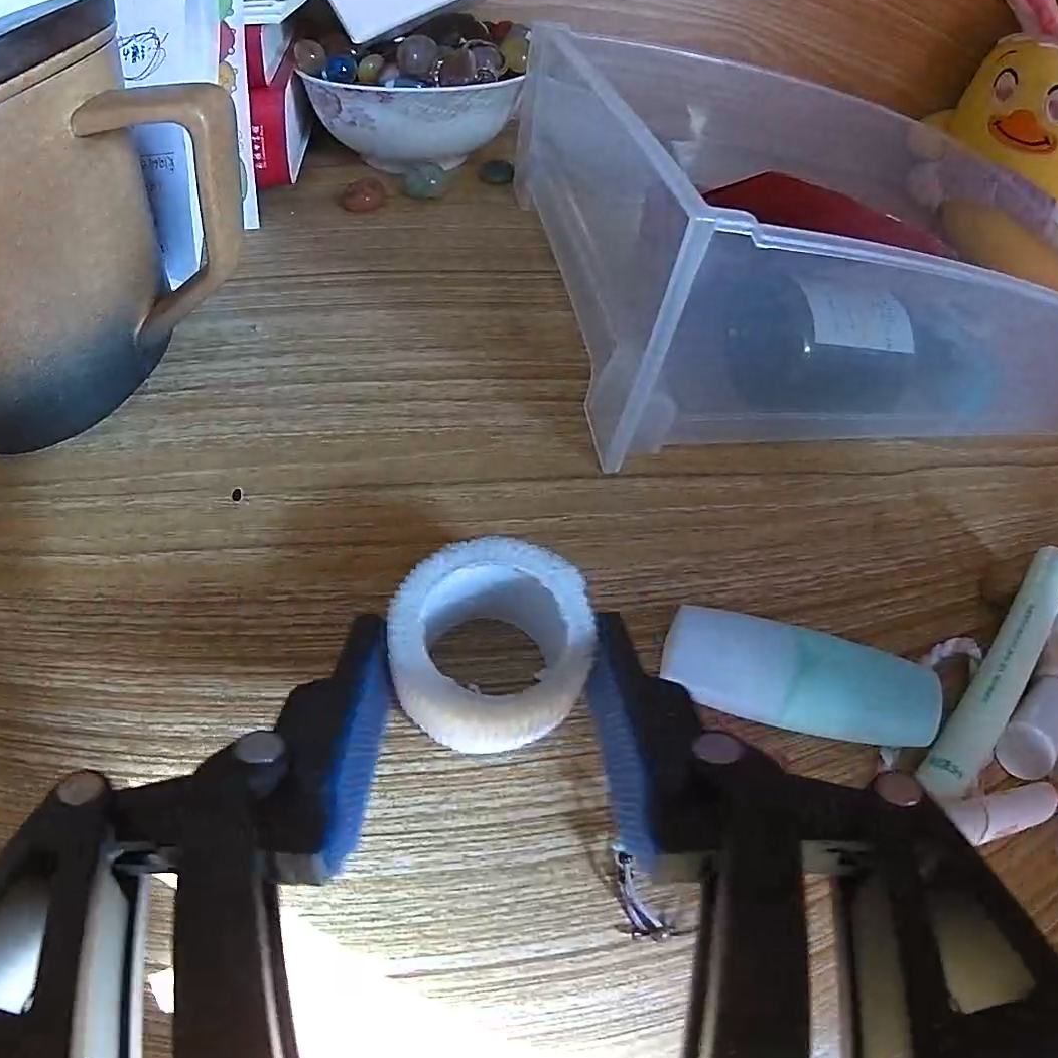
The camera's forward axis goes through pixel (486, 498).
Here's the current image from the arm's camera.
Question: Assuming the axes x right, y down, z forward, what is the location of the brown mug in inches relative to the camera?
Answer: (-4.0, -2.0, 4.4)

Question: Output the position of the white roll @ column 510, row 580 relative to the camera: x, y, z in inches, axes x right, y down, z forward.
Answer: (0.2, 0.8, 4.8)

